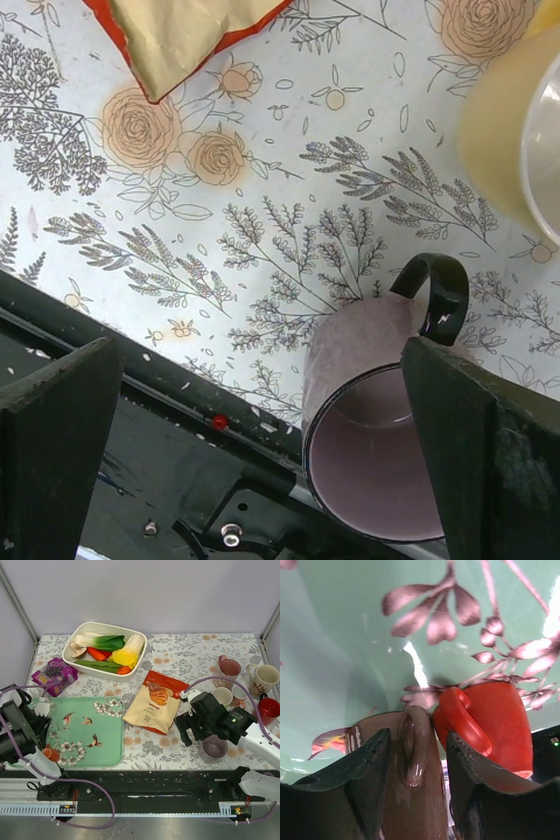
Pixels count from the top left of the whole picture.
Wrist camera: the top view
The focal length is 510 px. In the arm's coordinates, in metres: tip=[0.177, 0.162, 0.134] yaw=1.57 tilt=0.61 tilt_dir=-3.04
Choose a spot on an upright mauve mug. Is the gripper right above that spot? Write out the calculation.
Upright mauve mug: at (371, 443)
Spot straight below the gripper: (280, 257)
Error right in the picture ≈ 0.052 m
Error up in the picture ≈ -0.101 m
Picture right, in the arm's axes = (cos(yaw), sin(yaw)) = (cos(1.57), sin(1.57)) = (0.001, 1.000)
Picture up, in the arm's axes = (-sin(yaw), cos(yaw)) = (-1.000, 0.001)
Move = error right × picture right + error up × picture up = 0.052 × (0.001, 1.000) + (-0.101) × (-1.000, 0.001) = (0.101, 0.052) m
Goal = tip + move = (0.177, 0.162) + (0.101, 0.052) = (0.278, 0.214) m
Distance to move = √(0.101² + 0.052²) = 0.114 m
Lined up (within 0.02 m)? 0.114 ≥ 0.02, so no
